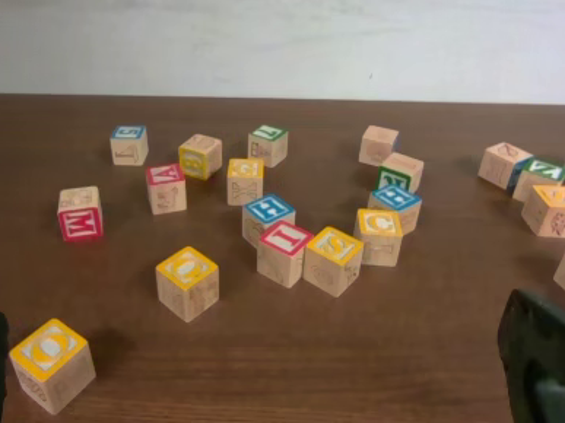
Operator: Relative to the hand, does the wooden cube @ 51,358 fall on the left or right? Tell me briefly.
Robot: Left!
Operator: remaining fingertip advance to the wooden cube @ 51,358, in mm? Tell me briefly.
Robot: 108 mm ahead.
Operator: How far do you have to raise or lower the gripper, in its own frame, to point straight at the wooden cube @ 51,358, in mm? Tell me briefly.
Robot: About 132 mm down.
